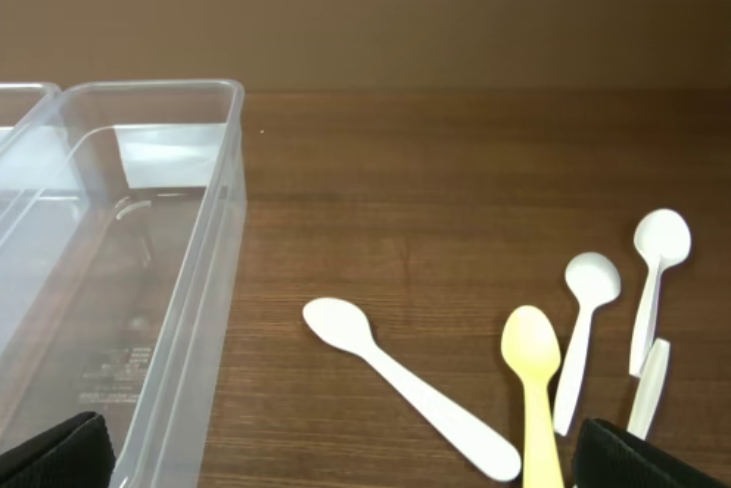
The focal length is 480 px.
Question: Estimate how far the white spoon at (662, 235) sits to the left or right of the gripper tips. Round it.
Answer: 24cm right.

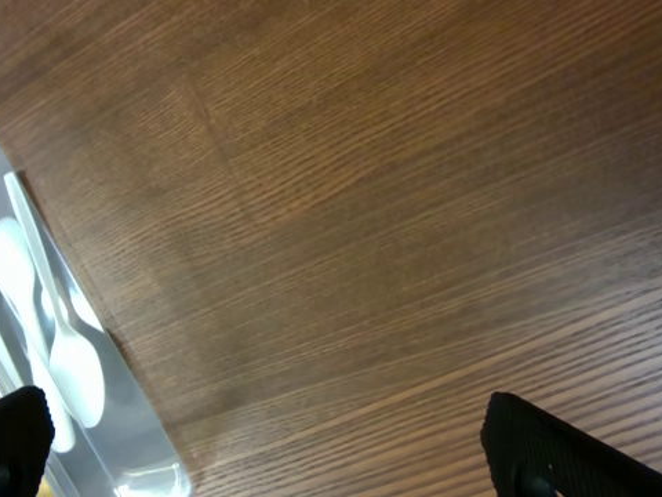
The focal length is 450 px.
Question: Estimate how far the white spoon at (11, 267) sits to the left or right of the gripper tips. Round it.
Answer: 17cm left.

